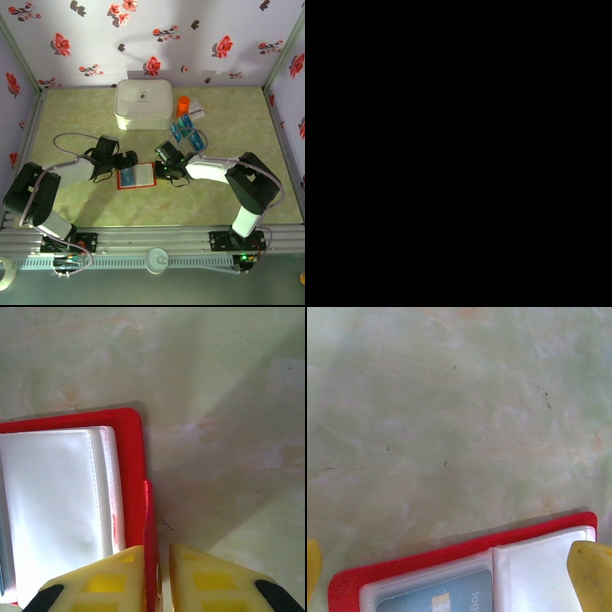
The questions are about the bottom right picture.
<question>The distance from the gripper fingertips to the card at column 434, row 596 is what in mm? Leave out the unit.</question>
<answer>30</answer>
